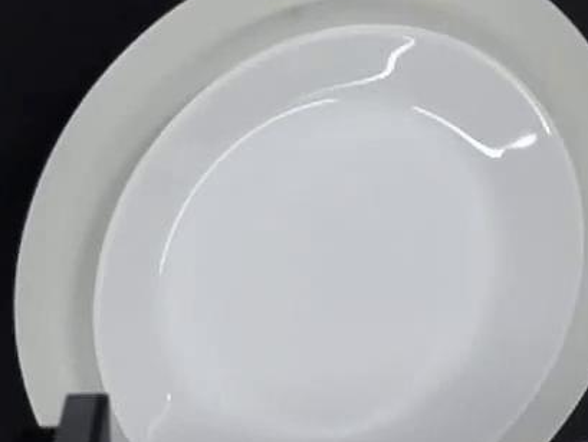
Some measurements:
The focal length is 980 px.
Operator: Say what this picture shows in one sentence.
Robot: The picture shows a shiny white plate stacked on a larger off-white plate against a dark background.
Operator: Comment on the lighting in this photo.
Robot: Light from above leaves bright, curved reflections on the glossy surface, while the background is very dark.
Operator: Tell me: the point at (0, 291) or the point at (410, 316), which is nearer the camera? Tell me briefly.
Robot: The point at (0, 291) is closer to the camera.
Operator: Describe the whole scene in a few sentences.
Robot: A glossy white plate rests on top of a larger, off-white round plate, and together they fill most of the view. The background behind them is nearly black. A dark piece, probably part of the gripper, pokes in at the bottom left corner.
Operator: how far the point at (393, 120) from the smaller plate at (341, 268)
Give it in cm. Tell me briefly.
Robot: Somewhere around 5.7 cm.
